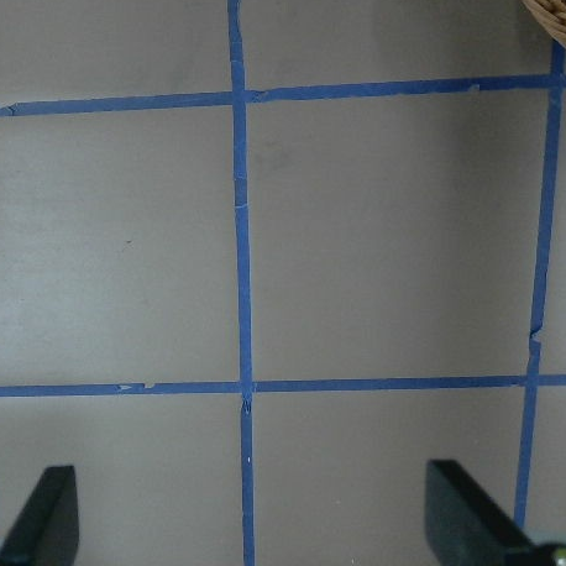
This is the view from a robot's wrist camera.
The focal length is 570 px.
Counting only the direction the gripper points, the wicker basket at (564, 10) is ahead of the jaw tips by 0.215 m.
